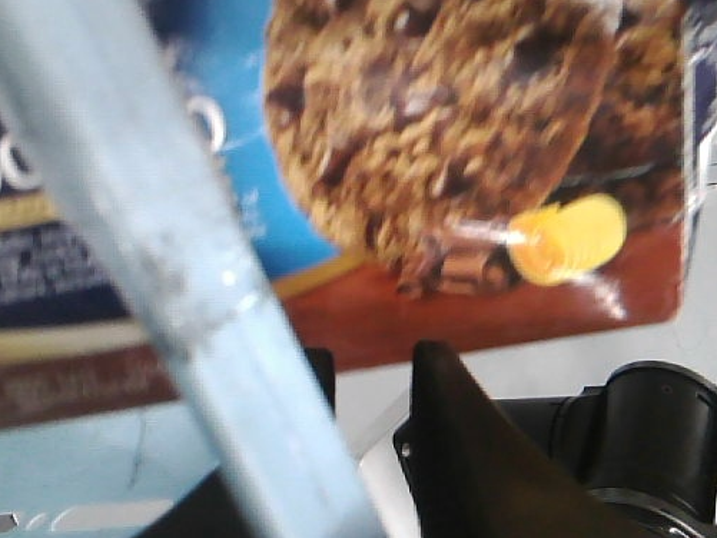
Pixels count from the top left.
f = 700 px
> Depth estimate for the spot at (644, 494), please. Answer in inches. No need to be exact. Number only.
12
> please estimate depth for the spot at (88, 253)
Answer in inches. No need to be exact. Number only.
5
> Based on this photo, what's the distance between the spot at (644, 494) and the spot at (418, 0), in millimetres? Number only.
270
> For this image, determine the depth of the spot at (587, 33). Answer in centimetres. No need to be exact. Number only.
11
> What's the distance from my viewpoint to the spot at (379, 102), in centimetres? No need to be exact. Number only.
11
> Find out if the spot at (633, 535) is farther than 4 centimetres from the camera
Yes
